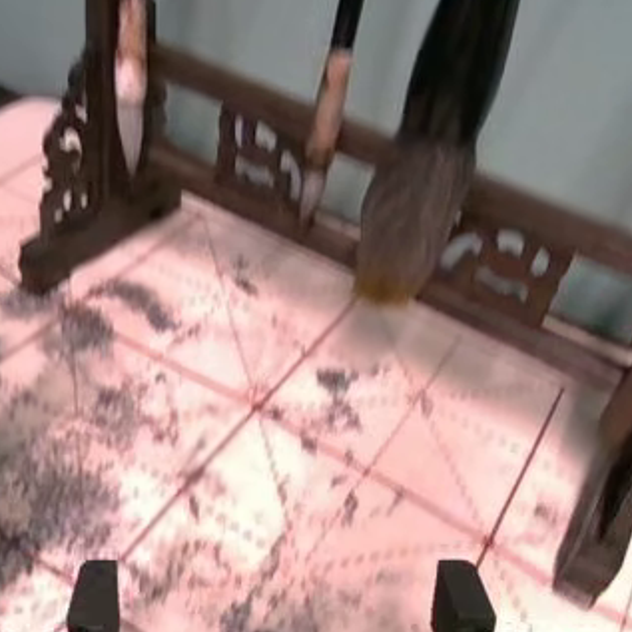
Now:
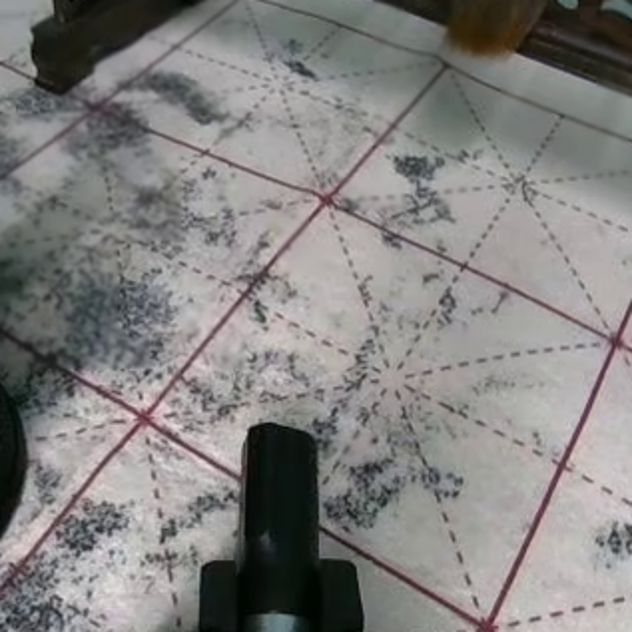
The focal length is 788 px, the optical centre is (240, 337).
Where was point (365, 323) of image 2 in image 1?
[281, 520]
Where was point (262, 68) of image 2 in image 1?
[212, 283]
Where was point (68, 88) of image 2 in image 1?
[47, 291]
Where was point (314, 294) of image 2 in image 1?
[240, 491]
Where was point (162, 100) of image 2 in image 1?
[126, 307]
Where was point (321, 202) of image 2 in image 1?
[253, 408]
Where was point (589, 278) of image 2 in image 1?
[470, 484]
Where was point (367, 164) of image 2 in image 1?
[294, 375]
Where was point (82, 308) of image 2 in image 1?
[45, 494]
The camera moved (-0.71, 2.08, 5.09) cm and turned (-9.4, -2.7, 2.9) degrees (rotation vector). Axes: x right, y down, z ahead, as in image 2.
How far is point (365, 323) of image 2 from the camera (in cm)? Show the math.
In image 1: (281, 520)
Lens distortion: small
With the camera's turn undone = (281, 520) rotated by (9.4, 2.7, -2.9) degrees = (323, 385)
Parallax in y = 385 - 323 = 62 px
Pixels from centre = 385 - 337 = 48 px
Depth = (focal length · move down - pixels from centre · move ahead) / parallax = (788 · 2.08 - 48 · 5.09) / 62 = (1639.04 - 244.32) / 62 = 1394.72 / 62 = 22.5 cm
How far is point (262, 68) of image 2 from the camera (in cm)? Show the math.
In image 1: (212, 283)
Lens distortion: small
With the camera's turn undone = (212, 283) rotated by (9.4, 2.7, -2.9) degrees = (243, 151)
Parallax in y = 151 - 68 = 83 px
Pixels from centre = 151 - 337 = -186 px
Depth = (focal length · move down - pixels from centre · move ahead) / parallax = (788 · 2.08 - (-186) · 5.09) / 83 = (1639.04 - (-946.74)) / 83 = 2585.78 / 83 = 31.2 cm
